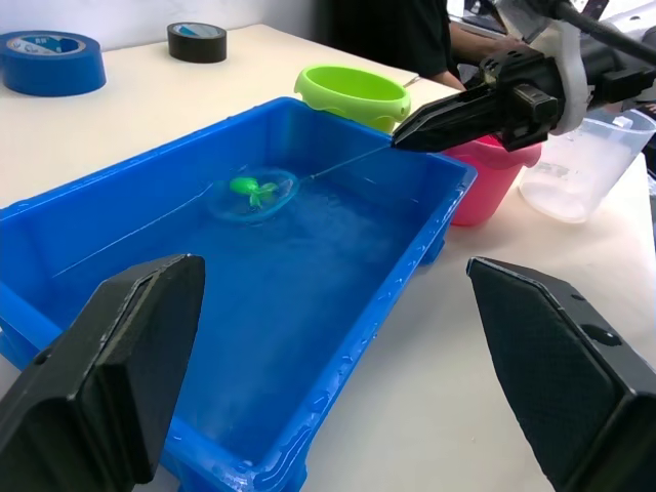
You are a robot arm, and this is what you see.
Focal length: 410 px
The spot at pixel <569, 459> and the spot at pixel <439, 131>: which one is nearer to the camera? the spot at pixel <569, 459>
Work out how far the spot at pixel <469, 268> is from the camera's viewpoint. about 4.0 inches
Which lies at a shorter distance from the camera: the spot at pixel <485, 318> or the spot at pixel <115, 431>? the spot at pixel <115, 431>
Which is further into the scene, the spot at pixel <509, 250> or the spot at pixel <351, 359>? the spot at pixel <509, 250>
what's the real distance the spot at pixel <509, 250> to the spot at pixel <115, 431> about 14.9 inches
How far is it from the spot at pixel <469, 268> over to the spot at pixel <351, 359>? about 3.4 inches
